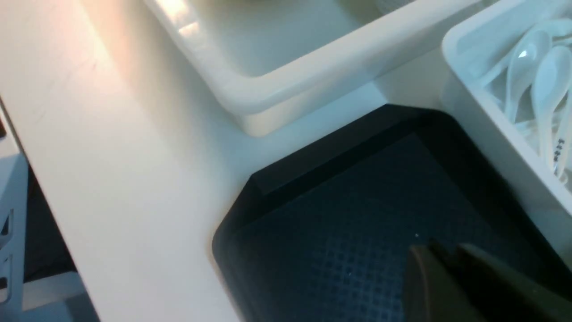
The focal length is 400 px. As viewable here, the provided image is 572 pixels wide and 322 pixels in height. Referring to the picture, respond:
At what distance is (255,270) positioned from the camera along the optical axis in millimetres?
396

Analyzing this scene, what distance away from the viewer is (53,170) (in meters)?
0.425

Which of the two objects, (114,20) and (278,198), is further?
(114,20)

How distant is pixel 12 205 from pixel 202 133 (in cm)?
22.8

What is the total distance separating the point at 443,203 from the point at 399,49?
16.8 centimetres

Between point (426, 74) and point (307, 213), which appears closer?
point (307, 213)

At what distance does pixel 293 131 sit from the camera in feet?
1.493

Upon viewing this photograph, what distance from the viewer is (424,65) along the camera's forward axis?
494 millimetres

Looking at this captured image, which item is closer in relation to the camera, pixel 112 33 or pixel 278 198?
pixel 278 198

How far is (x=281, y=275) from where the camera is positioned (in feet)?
1.298

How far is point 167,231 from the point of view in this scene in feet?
1.340

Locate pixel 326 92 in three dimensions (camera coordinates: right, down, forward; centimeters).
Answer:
(3.4, -7.9, 42.3)

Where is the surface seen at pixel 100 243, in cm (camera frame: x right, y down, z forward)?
(-19.0, 7.4, 40.1)

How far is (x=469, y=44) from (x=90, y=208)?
426 mm

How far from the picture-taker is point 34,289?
25.96 inches

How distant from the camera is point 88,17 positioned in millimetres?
496

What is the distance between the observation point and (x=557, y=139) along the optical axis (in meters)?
0.428

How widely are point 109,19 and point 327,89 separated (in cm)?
29.0

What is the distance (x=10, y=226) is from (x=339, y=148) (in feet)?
1.272

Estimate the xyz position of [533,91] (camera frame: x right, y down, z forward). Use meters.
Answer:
(0.261, -0.084, 0.446)

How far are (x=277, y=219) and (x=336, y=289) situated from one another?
9.0 centimetres
